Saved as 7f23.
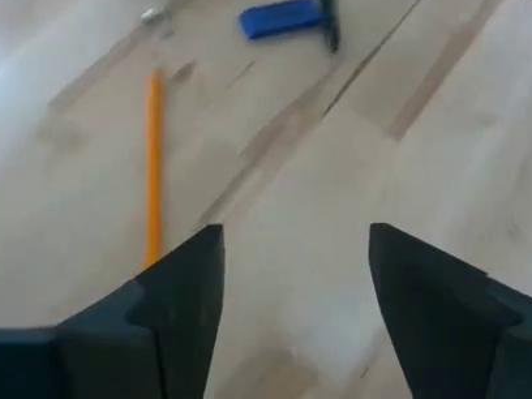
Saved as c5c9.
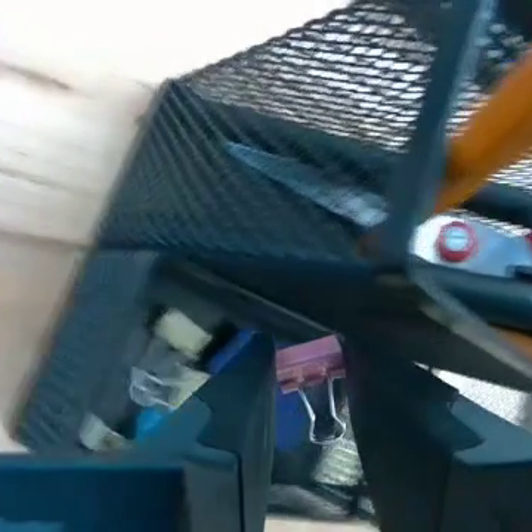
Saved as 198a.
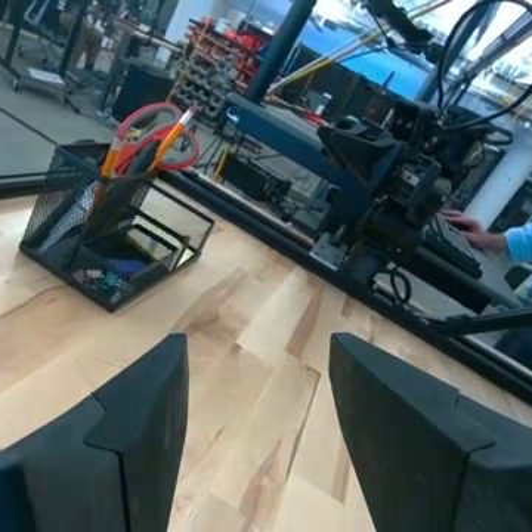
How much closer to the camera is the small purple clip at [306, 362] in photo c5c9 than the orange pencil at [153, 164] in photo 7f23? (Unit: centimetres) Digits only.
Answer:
11.8
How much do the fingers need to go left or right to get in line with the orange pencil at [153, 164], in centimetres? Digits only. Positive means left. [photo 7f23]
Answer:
6.7
